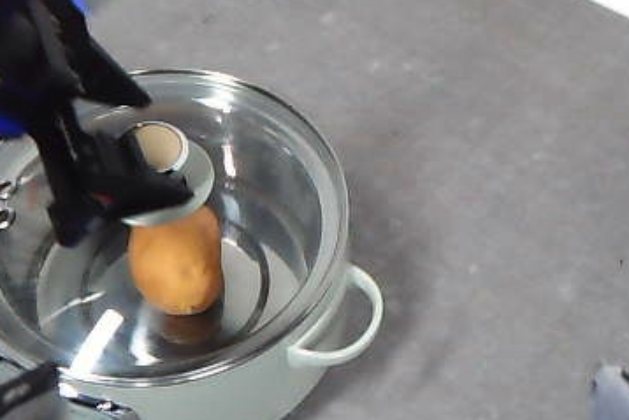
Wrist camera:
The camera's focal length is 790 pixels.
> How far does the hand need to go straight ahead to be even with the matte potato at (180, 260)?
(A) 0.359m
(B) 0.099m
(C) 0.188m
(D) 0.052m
A
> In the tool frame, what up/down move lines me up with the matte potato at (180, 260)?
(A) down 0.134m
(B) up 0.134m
A
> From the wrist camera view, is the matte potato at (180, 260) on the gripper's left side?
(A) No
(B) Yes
B
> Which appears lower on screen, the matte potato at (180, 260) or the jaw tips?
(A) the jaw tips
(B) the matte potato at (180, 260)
A
